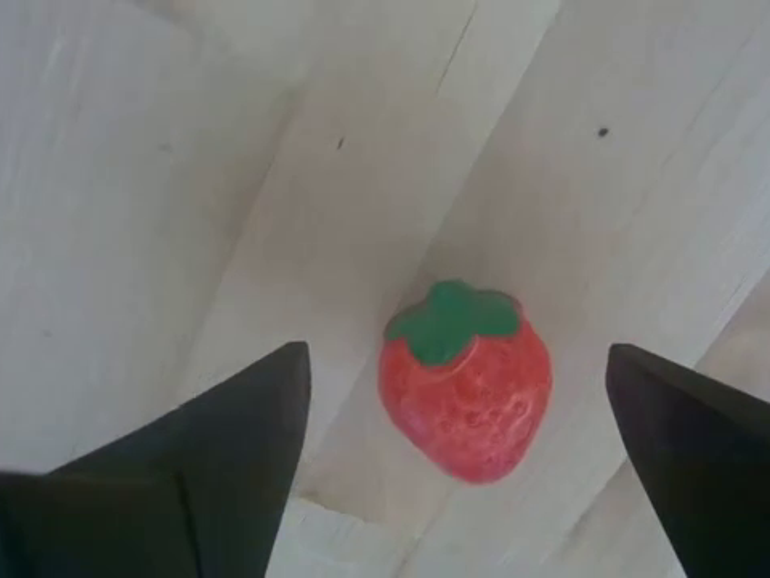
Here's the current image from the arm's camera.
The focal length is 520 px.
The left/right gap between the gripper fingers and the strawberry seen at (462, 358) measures 0.003 meters to the right.
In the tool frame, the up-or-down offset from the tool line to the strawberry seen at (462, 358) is 0.002 meters up.
